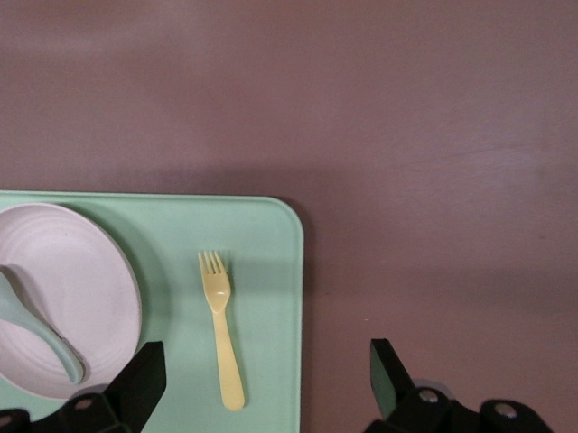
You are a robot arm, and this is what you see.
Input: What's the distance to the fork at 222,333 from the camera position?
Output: around 32.4cm
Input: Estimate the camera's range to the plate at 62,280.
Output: around 34.5cm
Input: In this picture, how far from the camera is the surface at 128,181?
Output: around 32.7cm
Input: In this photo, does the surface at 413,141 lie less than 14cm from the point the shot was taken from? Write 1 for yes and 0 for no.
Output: 0
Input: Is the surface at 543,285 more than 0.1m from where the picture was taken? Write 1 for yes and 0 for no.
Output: 1
